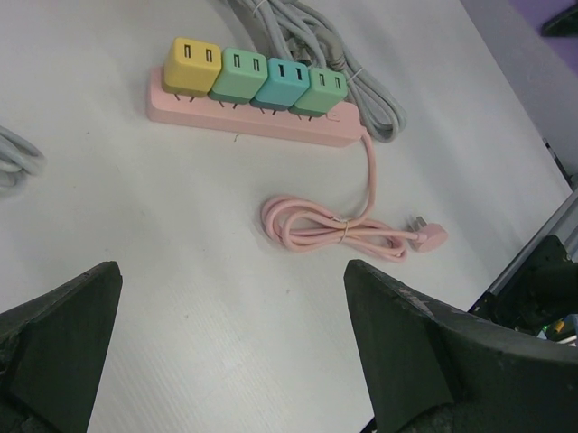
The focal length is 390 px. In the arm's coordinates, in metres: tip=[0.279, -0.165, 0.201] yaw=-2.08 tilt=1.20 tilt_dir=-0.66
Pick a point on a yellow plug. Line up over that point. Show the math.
Yellow plug: pixel (192, 63)
Spot straight below the gripper: (150, 302)
Gap right in the image ≈ 0.012 m
Gap up in the image ≈ 0.178 m
Image right, in the arm's axes = (cos(yaw), sin(yaw)) = (cos(-2.08), sin(-2.08)) = (-0.487, -0.873)
Image up, in the arm's axes = (-sin(yaw), cos(yaw)) = (0.873, -0.487)
Move = gap right × image right + gap up × image up = 0.012 × (-0.487, -0.873) + 0.178 × (0.873, -0.487) = (0.150, -0.097) m
Goal = tip + move = (0.279, -0.165) + (0.150, -0.097) = (0.429, -0.262) m
Distance to move = √(0.150² + (-0.097)²) = 0.179 m
Lined up before moving (within 0.02 m)? 0.179 ≥ 0.02, so no
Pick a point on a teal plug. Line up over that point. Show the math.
Teal plug: pixel (243, 76)
Spot straight below the gripper: (150, 302)
Gap right in the image ≈ 0.055 m
Gap up in the image ≈ 0.180 m
Image right, in the arm's axes = (cos(yaw), sin(yaw)) = (cos(-2.08), sin(-2.08)) = (-0.487, -0.873)
Image up, in the arm's axes = (-sin(yaw), cos(yaw)) = (0.873, -0.487)
Move = gap right × image right + gap up × image up = 0.055 × (-0.487, -0.873) + 0.180 × (0.873, -0.487) = (0.130, -0.136) m
Goal = tip + move = (0.279, -0.165) + (0.130, -0.136) = (0.409, -0.301) m
Distance to move = √(0.130² + (-0.136)²) = 0.188 m
Lined up before moving (within 0.02 m)? 0.188 ≥ 0.02, so no
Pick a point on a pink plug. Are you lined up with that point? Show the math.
Pink plug: pixel (432, 232)
Spot straight below the gripper: (150, 302)
Gap right in the image ≈ 0.297 m
Gap up in the image ≈ 0.079 m
Image right, in the arm's axes = (cos(yaw), sin(yaw)) = (cos(-2.08), sin(-2.08)) = (-0.487, -0.873)
Image up, in the arm's axes = (-sin(yaw), cos(yaw)) = (0.873, -0.487)
Move = gap right × image right + gap up × image up = 0.297 × (-0.487, -0.873) + 0.079 × (0.873, -0.487) = (-0.076, -0.298) m
Goal = tip + move = (0.279, -0.165) + (-0.076, -0.298) = (0.203, -0.463) m
Distance to move = √((-0.076)² + (-0.298)²) = 0.308 m
Lined up (within 0.02 m)? 0.308 ≥ 0.02, so no
